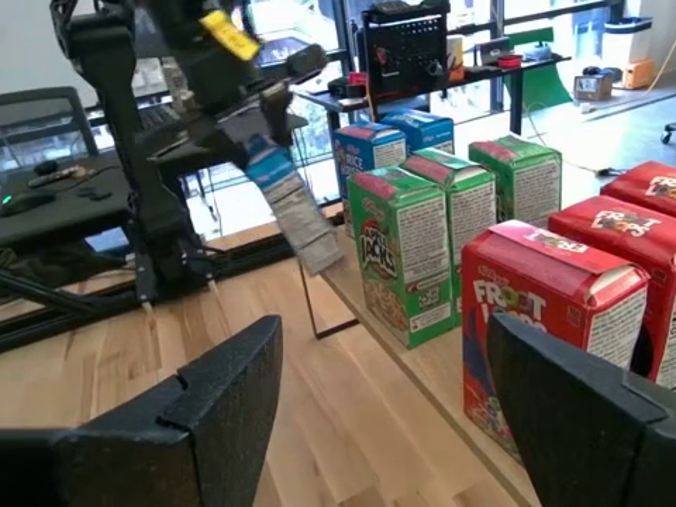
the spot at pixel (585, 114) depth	394.2 centimetres
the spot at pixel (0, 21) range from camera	260.3 centimetres
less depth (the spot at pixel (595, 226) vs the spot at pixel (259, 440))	The spot at pixel (259, 440)
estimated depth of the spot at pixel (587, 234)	22.9 centimetres
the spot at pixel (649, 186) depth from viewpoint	24.8 centimetres
